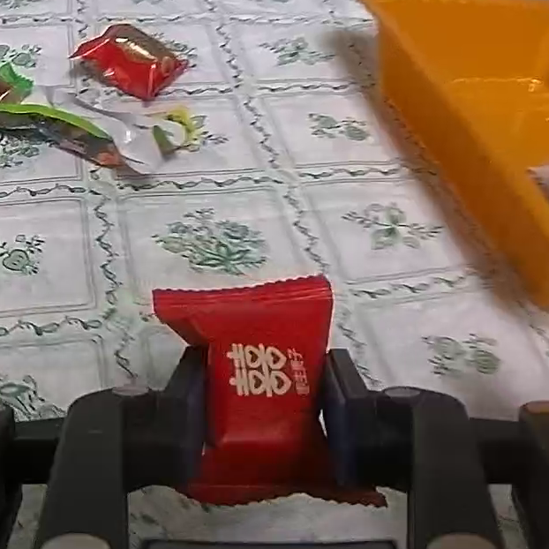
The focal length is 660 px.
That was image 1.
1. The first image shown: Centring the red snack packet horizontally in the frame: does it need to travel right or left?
right
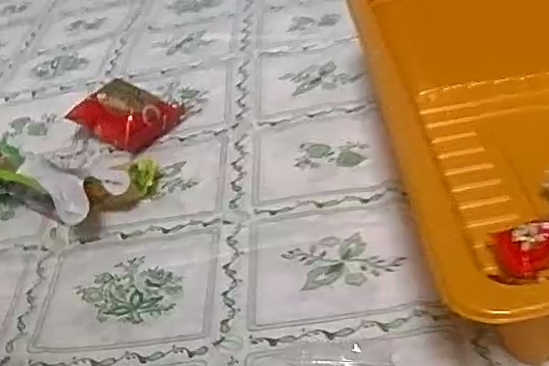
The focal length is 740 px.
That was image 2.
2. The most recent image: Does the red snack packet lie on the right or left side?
left
